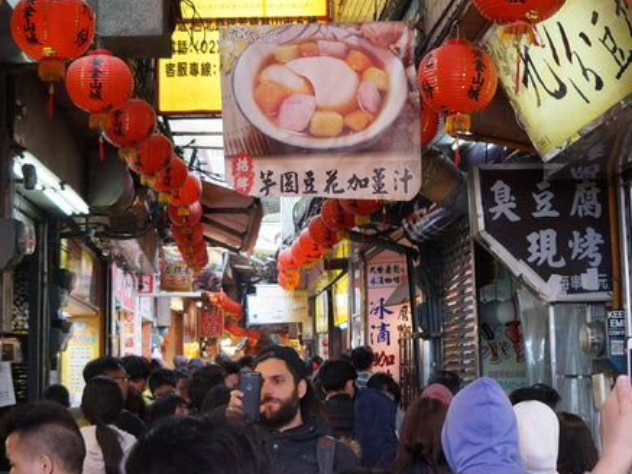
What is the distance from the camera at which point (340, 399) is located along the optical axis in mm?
8688

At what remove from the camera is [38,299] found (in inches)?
499

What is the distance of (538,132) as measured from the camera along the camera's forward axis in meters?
7.79

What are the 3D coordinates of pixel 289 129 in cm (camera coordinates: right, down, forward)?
(-18, -76, 769)

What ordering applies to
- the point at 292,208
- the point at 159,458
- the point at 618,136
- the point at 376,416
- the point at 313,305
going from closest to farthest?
the point at 159,458 → the point at 618,136 → the point at 376,416 → the point at 292,208 → the point at 313,305

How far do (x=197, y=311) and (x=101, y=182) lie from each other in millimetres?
25900

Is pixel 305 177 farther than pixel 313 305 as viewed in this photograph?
No

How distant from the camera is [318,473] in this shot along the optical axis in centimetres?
594

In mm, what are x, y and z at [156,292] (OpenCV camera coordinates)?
(-3832, 1335, 26480)

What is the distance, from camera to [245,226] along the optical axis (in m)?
19.0

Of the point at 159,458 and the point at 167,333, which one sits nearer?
the point at 159,458

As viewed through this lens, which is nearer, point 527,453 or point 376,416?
point 527,453

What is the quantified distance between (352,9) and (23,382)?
733cm

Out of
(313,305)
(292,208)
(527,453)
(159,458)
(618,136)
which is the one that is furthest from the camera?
(313,305)

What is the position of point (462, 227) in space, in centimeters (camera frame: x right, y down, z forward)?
(165, -11, 1251)

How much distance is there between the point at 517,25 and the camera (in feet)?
17.6

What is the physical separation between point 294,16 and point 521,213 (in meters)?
3.87

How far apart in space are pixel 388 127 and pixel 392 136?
68mm

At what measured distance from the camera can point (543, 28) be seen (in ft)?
24.1

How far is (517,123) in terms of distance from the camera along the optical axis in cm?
851

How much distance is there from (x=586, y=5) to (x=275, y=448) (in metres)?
3.31

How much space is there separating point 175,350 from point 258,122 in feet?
90.7

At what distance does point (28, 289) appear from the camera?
498 inches
